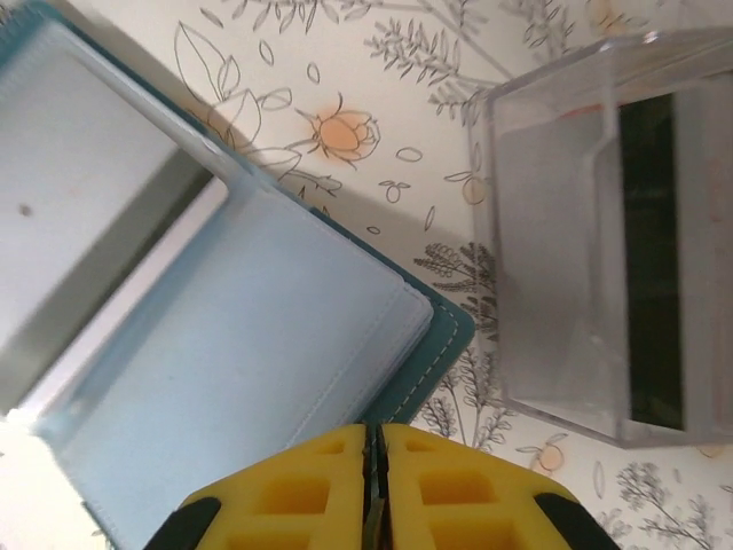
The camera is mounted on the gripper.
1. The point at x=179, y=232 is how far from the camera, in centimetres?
Roughly 12.0 centimetres from the viewpoint.
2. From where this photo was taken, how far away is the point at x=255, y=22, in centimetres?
Depth: 13.8 centimetres.
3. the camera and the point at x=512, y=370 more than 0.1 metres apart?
Yes
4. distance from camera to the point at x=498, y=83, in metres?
Roughly 0.150 metres from the viewpoint.
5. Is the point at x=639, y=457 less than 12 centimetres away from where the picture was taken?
No
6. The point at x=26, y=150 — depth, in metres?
0.117 metres from the camera.
